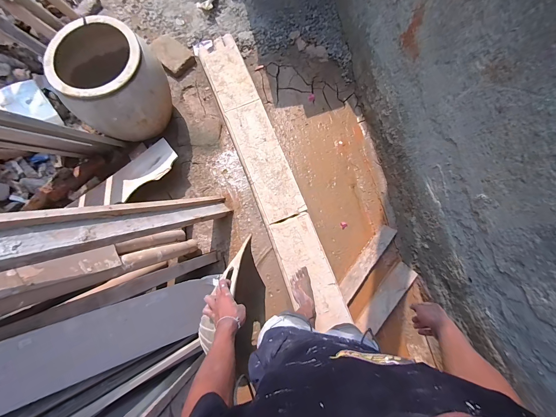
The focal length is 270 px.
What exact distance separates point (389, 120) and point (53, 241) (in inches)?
61.69

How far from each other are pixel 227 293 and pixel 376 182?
1284 mm

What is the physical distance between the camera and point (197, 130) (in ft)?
5.643

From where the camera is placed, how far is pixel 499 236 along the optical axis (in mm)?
989

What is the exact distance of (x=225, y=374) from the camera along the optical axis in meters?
0.493

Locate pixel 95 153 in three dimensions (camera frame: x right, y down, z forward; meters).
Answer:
(-1.046, -0.318, 1.565)

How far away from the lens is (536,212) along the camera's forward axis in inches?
32.88

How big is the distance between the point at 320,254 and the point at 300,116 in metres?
0.921

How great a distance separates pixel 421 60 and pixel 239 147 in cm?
99.3

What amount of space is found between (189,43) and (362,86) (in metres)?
1.187

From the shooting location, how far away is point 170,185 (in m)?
1.650

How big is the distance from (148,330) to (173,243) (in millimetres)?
424

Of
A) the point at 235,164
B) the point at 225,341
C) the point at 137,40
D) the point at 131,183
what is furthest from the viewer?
the point at 235,164

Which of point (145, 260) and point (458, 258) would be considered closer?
point (145, 260)

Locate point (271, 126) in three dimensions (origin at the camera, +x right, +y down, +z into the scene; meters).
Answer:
(-0.042, -0.495, 1.651)

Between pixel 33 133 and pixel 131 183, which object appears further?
pixel 131 183

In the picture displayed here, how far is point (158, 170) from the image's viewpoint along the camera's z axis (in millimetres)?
1512

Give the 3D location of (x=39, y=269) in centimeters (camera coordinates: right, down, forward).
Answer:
(-64.2, 16.4, 73.4)

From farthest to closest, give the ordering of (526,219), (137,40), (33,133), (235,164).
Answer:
1. (235,164)
2. (137,40)
3. (33,133)
4. (526,219)

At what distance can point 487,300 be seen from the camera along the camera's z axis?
112.4cm

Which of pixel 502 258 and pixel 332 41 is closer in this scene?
pixel 502 258

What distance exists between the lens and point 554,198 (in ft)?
2.542

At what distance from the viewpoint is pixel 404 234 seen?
5.098ft
